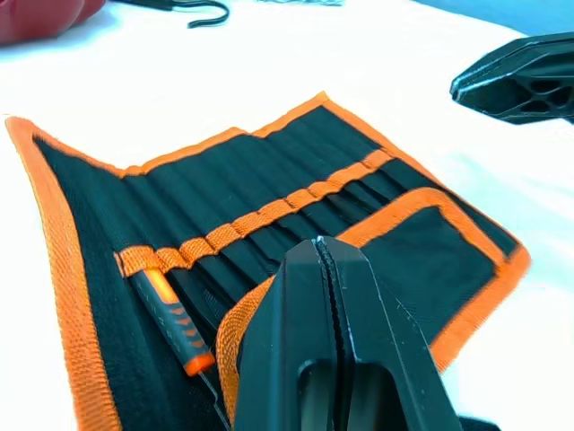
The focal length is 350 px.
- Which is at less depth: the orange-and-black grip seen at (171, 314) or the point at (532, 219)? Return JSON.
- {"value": "orange-and-black grip seen at (171, 314)"}
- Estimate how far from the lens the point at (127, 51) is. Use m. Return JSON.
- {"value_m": 0.289}
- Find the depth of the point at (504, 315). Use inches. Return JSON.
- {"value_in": 5.9}
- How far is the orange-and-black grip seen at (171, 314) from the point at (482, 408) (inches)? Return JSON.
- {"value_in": 4.4}
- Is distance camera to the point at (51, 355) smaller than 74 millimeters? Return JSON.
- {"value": false}
